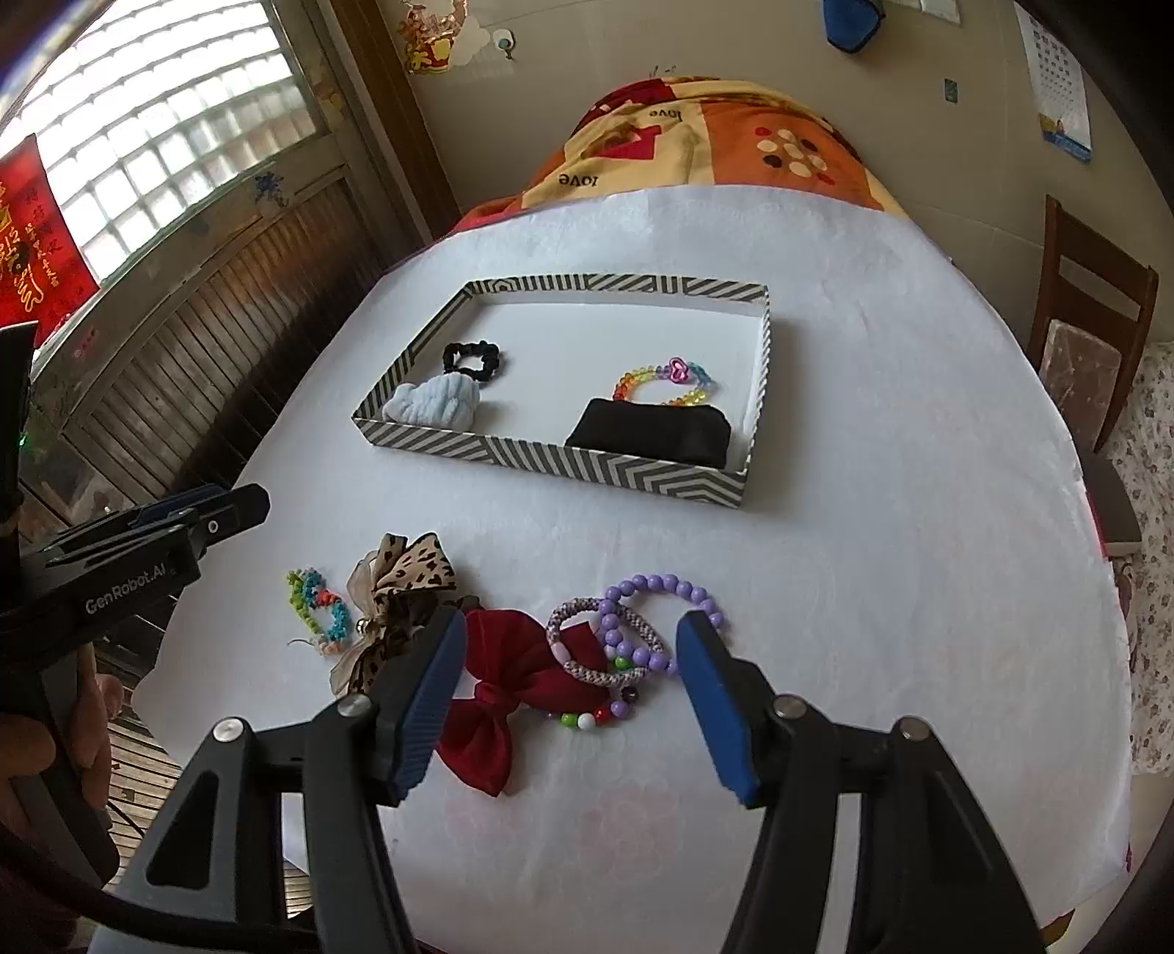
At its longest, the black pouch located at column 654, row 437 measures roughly 104 mm.
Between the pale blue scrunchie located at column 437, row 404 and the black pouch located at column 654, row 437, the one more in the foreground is the black pouch.
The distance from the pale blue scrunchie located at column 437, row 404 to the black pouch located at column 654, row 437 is 175 mm.
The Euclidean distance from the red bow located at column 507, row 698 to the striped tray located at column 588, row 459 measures 153 mm.
